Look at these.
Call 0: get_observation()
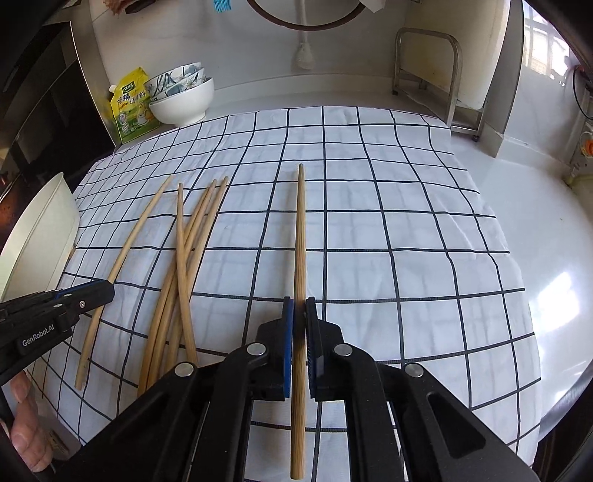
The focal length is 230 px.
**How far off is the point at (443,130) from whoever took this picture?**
8.6 inches

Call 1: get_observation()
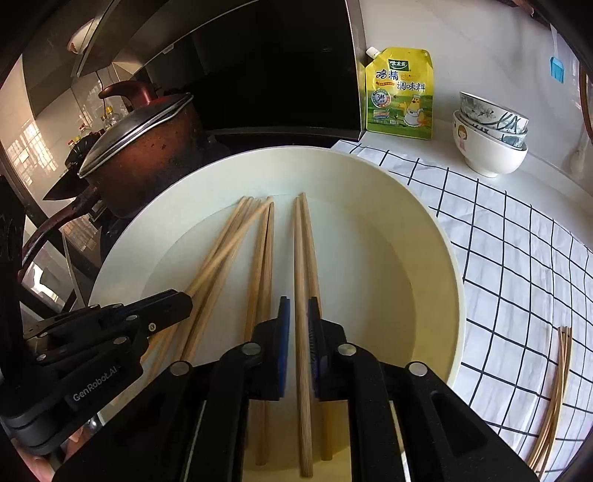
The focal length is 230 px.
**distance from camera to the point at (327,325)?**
3.7 inches

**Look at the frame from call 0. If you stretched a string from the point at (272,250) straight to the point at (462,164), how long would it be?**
9.9 inches

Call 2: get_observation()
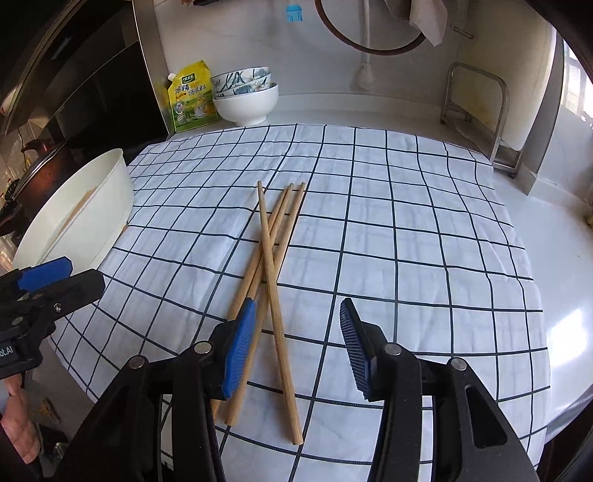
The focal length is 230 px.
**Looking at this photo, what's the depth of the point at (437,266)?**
6.6 inches

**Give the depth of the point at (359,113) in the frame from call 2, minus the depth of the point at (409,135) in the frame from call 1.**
3.1 inches

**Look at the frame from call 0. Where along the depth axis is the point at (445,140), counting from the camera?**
8.8 inches

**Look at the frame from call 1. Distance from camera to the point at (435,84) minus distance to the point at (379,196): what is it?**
3.4 inches

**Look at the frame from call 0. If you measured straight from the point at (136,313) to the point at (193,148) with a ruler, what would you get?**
9.3 inches

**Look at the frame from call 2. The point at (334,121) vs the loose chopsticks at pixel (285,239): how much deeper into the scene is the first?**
7.5 inches

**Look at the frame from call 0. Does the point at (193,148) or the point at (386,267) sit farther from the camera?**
The point at (193,148)

